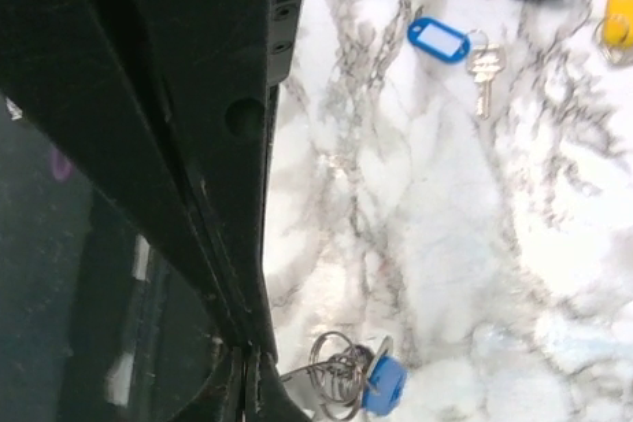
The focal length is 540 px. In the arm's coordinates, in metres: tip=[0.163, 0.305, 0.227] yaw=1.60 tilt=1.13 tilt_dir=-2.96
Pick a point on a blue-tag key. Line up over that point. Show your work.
Blue-tag key: pixel (429, 36)
Going straight down, the gripper lands at: (360, 395)
Gap right in the image ≈ 0.062 m
Gap up in the image ≈ 0.248 m
Image right, in the arm's axes = (cos(yaw), sin(yaw)) = (cos(1.60), sin(1.60)) = (-0.029, 1.000)
Image up, in the arm's axes = (-sin(yaw), cos(yaw)) = (-1.000, -0.029)
Move = gap right × image right + gap up × image up = 0.062 × (-0.029, 1.000) + 0.248 × (-1.000, -0.029) = (-0.250, 0.055) m
New position = tip + move = (0.163, 0.305) + (-0.250, 0.055) = (-0.087, 0.360) m
Distance to move = √((-0.250)² + 0.055²) = 0.256 m
Already lined up (within 0.02 m)? 0.256 ≥ 0.02, so no
